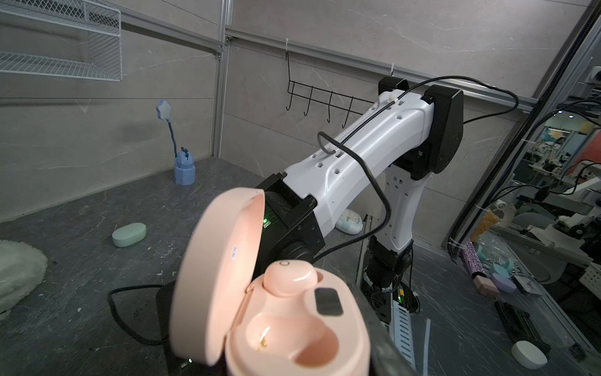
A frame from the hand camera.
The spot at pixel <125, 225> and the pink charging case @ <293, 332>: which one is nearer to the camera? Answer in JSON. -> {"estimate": "pink charging case @ <293, 332>"}
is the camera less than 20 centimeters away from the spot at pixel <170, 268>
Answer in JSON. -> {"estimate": false}
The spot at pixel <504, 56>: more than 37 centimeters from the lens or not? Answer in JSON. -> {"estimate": true}
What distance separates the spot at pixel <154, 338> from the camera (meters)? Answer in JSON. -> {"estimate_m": 0.33}
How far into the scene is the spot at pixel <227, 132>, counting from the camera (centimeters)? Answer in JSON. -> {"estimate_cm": 96}
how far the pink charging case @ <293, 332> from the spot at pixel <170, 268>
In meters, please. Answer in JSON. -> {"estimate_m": 0.47}
